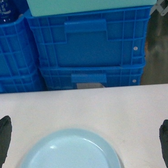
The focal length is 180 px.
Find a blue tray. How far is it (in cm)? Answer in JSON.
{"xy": [71, 161], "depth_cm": 34.4}
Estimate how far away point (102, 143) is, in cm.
35.5
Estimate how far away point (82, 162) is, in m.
0.339
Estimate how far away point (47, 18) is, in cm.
44.9
